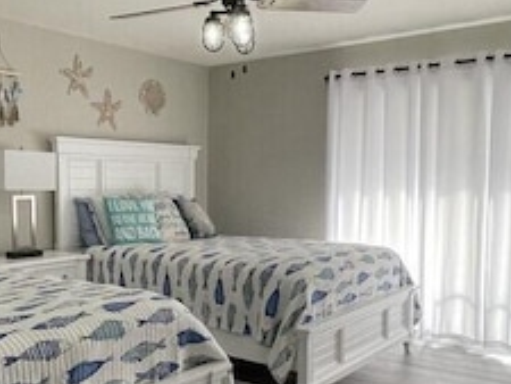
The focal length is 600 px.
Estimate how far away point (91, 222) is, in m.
4.488
